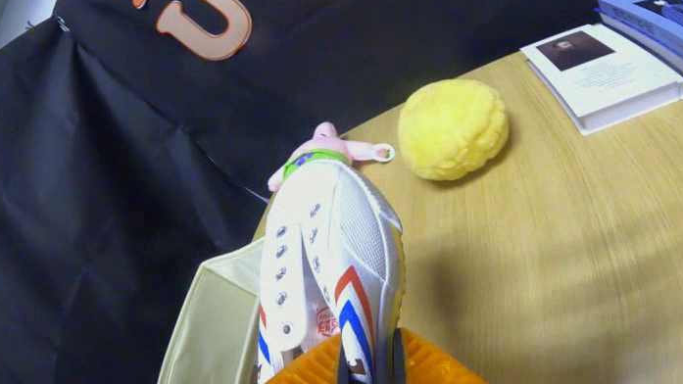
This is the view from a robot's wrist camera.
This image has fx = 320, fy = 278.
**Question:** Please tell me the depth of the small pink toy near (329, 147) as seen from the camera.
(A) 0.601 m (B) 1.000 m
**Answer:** A

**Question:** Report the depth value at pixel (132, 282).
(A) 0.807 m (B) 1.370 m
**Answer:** A

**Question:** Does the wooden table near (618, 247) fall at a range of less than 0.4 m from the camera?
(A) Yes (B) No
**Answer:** A

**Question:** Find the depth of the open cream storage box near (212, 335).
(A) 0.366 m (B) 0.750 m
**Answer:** A

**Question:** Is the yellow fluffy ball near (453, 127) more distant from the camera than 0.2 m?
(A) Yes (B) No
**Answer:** A

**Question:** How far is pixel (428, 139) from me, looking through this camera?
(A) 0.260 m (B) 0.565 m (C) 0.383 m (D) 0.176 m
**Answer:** C

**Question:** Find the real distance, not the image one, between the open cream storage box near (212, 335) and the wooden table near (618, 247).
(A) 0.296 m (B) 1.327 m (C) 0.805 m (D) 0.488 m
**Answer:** D

